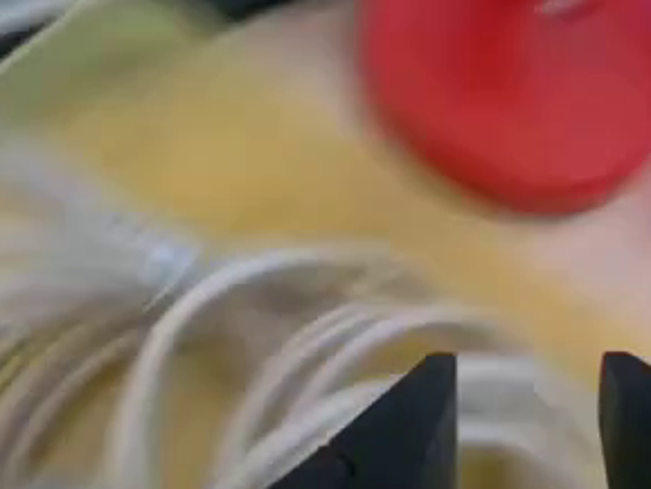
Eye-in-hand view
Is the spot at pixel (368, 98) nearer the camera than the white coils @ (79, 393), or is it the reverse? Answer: The white coils @ (79, 393).
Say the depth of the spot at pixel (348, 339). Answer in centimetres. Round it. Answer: 24 cm.
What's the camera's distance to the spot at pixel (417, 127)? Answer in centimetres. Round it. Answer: 29 cm.
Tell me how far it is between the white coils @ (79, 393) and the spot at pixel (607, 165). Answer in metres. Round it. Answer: 0.21 m.
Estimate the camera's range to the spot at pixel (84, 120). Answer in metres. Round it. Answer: 0.29 m.
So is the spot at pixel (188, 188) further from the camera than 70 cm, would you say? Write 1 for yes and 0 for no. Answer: 0
